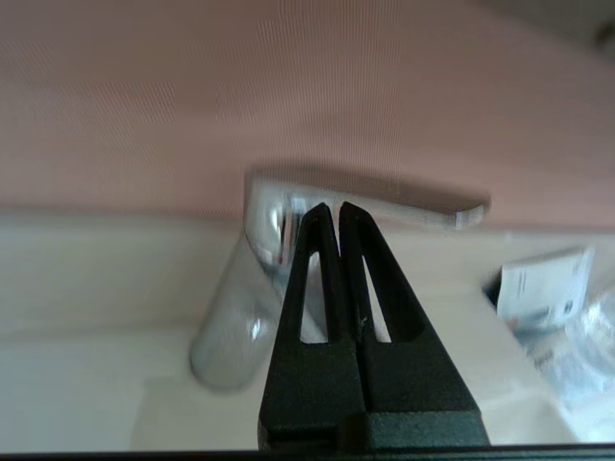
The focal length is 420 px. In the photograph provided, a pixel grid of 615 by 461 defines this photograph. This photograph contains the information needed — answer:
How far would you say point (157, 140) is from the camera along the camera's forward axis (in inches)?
8.47

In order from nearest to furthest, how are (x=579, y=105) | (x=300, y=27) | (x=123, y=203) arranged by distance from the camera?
1. (x=300, y=27)
2. (x=123, y=203)
3. (x=579, y=105)

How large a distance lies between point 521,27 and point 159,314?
29.3 centimetres

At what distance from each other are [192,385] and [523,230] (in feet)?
1.078

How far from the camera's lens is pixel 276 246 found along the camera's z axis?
7.16 inches

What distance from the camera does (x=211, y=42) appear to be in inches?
7.51

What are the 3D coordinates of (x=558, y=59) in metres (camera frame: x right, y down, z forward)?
(0.162, -0.110, 0.270)

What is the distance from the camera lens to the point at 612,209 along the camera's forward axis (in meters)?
0.444

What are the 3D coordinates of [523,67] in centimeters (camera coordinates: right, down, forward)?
(13.7, -10.3, 26.5)

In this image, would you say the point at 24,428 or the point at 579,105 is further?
the point at 579,105

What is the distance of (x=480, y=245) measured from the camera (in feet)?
1.258

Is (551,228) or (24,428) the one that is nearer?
(24,428)

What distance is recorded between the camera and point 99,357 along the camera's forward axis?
0.262 meters

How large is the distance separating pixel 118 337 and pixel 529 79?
321 mm

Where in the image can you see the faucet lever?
(400, 208)

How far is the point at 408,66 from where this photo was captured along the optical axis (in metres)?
0.236

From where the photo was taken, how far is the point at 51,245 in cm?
22.7

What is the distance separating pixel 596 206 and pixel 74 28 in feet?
1.549
